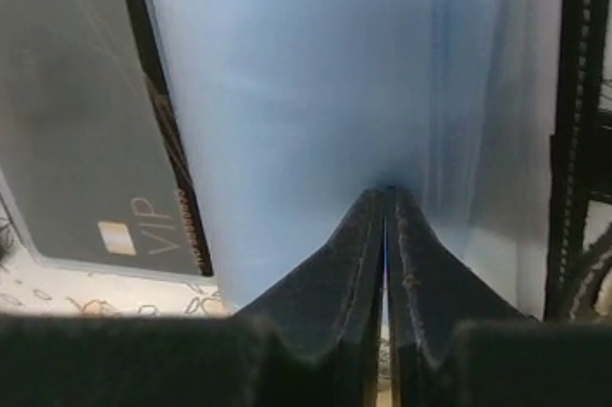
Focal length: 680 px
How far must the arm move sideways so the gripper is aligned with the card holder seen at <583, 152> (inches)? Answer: 1.6 in to the right
